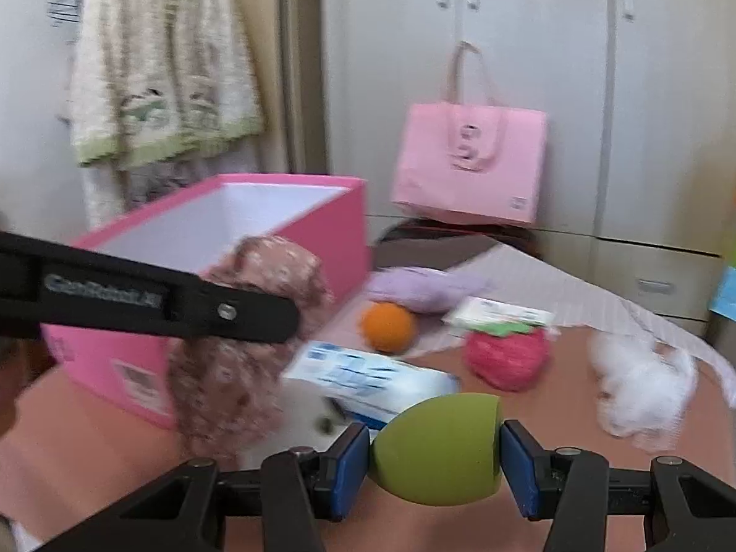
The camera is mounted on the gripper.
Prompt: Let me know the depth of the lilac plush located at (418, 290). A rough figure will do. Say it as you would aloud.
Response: Thirty-eight centimetres.

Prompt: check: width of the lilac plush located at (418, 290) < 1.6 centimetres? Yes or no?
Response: No.

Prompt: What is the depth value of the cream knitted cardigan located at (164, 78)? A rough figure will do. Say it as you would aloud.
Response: Ninety centimetres.

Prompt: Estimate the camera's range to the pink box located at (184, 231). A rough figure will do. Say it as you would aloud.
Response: Forty-seven centimetres.

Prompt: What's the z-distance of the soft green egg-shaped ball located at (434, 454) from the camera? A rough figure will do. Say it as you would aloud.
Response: Thirteen centimetres.

